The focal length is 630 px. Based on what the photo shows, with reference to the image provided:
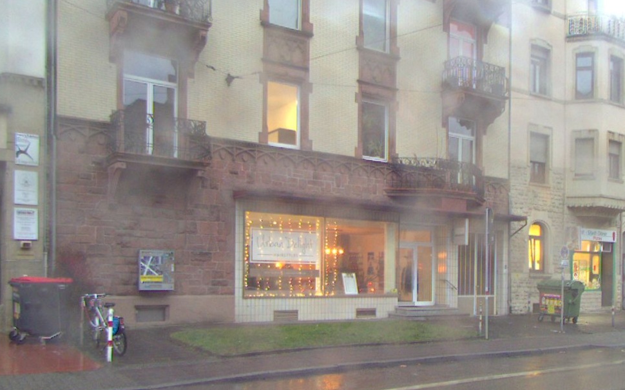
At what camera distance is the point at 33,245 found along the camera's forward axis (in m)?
15.4

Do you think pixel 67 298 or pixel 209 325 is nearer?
pixel 67 298

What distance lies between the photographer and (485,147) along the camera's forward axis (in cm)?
2408

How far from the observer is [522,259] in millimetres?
24743

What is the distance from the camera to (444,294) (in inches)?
882

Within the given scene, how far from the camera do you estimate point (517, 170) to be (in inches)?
985

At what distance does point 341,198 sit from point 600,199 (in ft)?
42.3

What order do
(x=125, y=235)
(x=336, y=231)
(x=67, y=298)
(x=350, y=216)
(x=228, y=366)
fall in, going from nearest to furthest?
(x=228, y=366), (x=67, y=298), (x=125, y=235), (x=350, y=216), (x=336, y=231)

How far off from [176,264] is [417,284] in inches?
398

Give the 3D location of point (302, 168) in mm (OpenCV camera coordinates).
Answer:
(-292, -739, 19713)

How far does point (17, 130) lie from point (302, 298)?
879cm

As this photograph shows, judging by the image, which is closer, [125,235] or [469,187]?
[125,235]

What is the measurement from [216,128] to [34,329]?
7626 mm

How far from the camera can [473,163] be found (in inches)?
908

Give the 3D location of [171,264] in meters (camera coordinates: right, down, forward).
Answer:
(-3.78, 1.82, 17.24)

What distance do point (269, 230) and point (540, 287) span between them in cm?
966

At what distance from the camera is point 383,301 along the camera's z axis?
2093 cm

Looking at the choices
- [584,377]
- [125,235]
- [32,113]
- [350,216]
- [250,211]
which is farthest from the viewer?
[350,216]

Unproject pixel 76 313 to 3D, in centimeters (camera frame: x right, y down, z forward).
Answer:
(-468, 227, 1273)

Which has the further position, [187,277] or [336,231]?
[336,231]

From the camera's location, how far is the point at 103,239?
16434mm

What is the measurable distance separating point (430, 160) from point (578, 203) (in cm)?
818

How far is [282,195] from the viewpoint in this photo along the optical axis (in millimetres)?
19000
